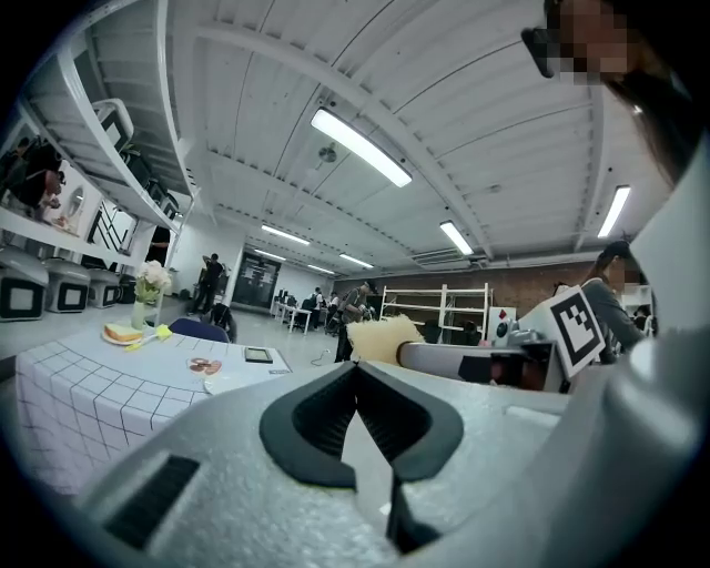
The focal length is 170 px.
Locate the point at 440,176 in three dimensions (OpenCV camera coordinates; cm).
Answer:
(108.7, -131.0, 179.8)

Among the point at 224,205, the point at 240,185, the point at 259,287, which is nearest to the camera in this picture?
the point at 240,185

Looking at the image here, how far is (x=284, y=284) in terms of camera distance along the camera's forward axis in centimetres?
474.4

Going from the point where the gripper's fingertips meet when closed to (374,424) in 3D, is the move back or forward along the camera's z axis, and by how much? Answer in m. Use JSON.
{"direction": "back", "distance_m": 0.025}

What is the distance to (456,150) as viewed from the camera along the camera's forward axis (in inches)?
57.71

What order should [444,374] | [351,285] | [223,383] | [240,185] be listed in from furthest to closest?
[351,285], [240,185], [223,383], [444,374]

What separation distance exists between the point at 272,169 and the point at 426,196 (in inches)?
99.97

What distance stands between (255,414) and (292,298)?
190.02 inches

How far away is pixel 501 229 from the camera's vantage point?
8.394ft

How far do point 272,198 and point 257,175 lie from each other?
764 millimetres

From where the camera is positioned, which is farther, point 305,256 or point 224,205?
point 305,256

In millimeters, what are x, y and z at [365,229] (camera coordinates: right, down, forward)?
(224, -1120, 3595)

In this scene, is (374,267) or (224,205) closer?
(224,205)

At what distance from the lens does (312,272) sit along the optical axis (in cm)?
520.0

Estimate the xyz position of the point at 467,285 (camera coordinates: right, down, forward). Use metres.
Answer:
(2.948, 0.156, 3.922)

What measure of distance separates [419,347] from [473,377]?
0.048 meters

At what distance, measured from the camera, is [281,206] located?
3.369 meters

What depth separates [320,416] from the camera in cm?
7.1

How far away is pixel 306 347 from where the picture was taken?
3.450 meters

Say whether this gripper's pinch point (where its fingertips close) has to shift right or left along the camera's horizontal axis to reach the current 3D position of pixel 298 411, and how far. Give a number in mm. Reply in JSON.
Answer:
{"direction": "left", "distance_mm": 32}

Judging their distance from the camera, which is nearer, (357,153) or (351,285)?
(357,153)

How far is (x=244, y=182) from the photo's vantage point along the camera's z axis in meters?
2.619

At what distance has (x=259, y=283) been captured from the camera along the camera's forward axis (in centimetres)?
459.3

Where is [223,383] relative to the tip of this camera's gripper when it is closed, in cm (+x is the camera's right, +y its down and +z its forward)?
(-39.3, 25.0, 25.8)

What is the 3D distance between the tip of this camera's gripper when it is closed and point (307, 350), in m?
3.699

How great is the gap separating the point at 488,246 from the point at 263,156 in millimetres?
4688

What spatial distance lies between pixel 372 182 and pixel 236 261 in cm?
420.0
